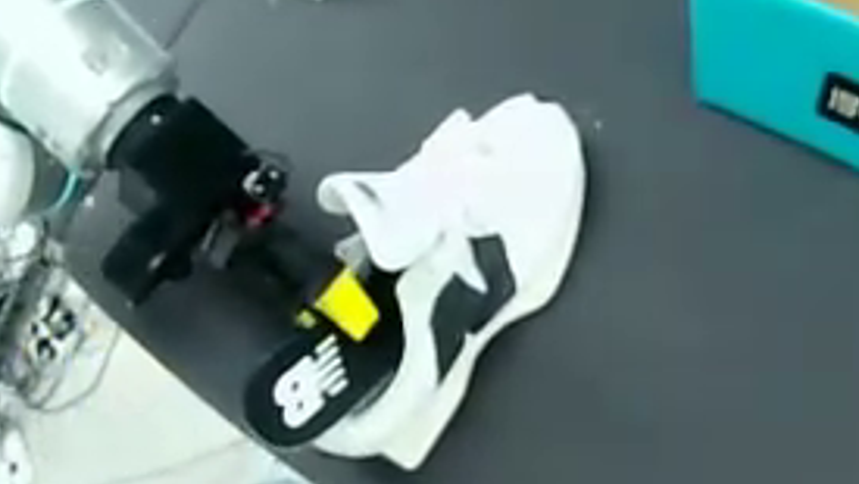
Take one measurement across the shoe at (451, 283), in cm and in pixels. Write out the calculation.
Actual size ≈ 20.5 cm
Edges: (450, 417), (453, 117)
Size in the image = √((453 − 450)² + (417 − 117)²) = 300 px
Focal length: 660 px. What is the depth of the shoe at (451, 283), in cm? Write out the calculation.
Distance = focal length × actual size ÷ size in the image = 660 × 20.5 ÷ 300 = 45.1 cm
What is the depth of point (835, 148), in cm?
41.3
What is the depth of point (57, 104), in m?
0.323
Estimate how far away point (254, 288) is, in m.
0.563
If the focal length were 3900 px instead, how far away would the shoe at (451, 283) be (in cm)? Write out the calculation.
Distance = focal length × actual size ÷ size in the image = 3900 × 20.5 ÷ 300 = 266.5 cm
